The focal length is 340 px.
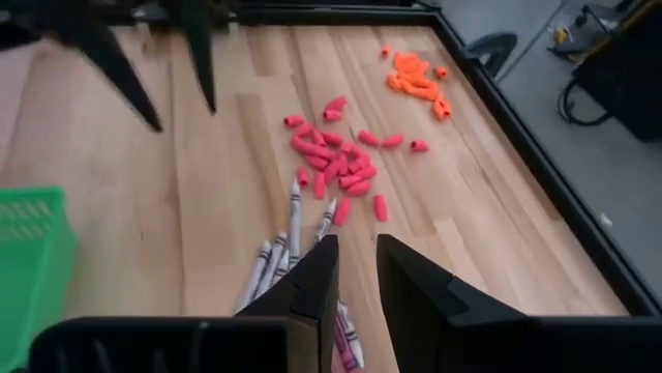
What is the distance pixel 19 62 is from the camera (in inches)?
13.75

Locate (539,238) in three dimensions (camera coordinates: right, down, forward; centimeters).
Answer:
(21.7, 5.1, 34.5)

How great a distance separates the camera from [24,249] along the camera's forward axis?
0.816 ft

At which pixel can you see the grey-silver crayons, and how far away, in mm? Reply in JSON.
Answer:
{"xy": [277, 252], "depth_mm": 280}

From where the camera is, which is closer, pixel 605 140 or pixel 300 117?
pixel 300 117

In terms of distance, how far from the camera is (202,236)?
0.282 metres

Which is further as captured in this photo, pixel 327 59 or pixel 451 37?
pixel 451 37

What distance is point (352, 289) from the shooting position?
0.921 feet

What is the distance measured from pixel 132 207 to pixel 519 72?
7.490ft

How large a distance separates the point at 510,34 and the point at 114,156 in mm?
511

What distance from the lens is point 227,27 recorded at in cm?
44.1

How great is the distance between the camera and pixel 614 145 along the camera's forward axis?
5.769 ft

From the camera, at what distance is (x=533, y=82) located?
1.966m

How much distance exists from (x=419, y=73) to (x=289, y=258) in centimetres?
31.0

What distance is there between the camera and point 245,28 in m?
0.448

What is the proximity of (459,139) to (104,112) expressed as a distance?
38.8 cm

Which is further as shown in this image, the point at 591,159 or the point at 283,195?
the point at 591,159

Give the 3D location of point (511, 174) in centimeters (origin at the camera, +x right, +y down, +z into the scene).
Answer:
(21.2, -1.7, 38.8)
